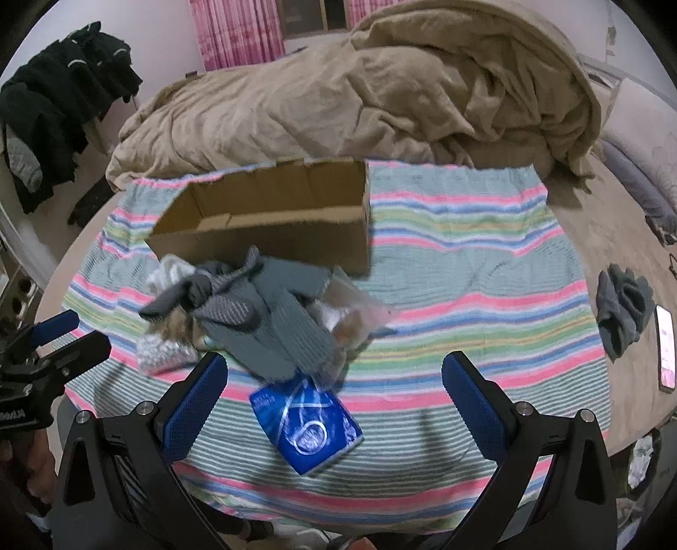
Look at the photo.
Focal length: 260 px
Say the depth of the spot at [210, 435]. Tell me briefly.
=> The spot at [210, 435] appears at a camera distance of 17.2 cm.
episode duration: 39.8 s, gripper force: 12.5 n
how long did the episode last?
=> 39.8 s
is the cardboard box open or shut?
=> the cardboard box is open at the top.
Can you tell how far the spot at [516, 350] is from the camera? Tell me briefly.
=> From where the picture was taken, the spot at [516, 350] is about 20.1 cm away.
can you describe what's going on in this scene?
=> a two-jawed gripper is reaching over a bed covered with a striped cloth. on the cloth there's a cardboard box, a pile of grey fabric and some plastic-wrapped things, and a blue packet. a big tan blanket is heaped behind them, with dark clothes hanging on the left and pink curtains at the back.
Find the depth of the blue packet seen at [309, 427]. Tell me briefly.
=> The distance from the camera to the blue packet seen at [309, 427] is 16.0 cm.
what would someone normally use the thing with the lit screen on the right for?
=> it looks like a phone, so it's for calls, messages and apps.
